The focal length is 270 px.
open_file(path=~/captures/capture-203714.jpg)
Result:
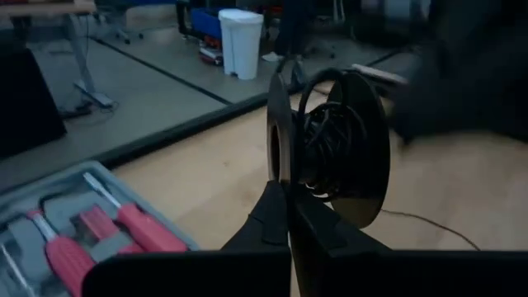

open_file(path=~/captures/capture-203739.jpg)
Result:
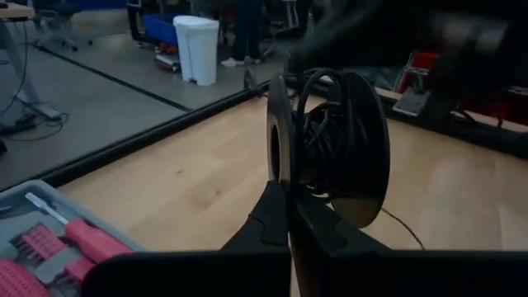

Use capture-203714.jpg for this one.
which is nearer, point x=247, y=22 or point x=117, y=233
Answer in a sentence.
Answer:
Point x=117, y=233 sits closer.
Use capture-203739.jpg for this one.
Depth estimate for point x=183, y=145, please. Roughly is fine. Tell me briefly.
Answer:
437 mm or so.
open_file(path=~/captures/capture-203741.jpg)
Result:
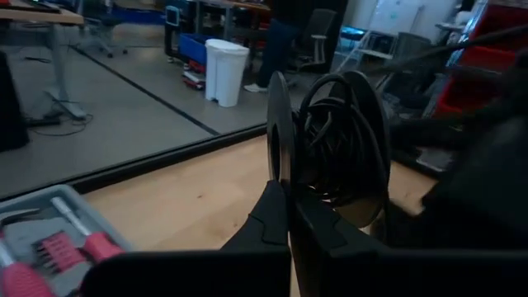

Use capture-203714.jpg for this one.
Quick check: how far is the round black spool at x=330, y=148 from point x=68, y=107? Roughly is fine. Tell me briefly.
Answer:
Around 2601 mm, point to point.
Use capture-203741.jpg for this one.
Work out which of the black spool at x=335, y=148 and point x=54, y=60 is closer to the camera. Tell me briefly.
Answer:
the black spool at x=335, y=148
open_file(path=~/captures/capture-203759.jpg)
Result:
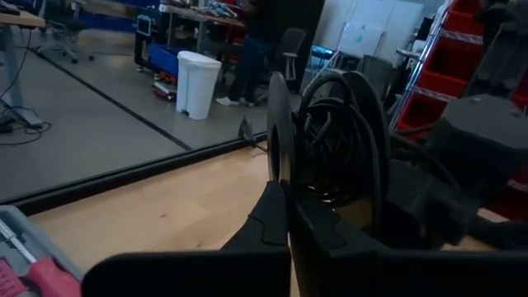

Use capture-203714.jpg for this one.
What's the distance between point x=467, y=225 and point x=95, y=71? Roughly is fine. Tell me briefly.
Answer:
About 3432 mm, straight-line.
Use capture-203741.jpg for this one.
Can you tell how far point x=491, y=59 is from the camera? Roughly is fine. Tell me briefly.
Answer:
Maybe 1401 mm.
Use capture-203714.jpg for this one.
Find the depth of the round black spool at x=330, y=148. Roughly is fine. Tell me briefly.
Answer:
Close to 118 mm.
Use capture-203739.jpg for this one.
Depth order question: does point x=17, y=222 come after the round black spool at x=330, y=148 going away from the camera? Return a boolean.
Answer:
true
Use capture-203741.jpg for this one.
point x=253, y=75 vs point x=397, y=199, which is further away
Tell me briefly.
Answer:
Point x=253, y=75, by depth.
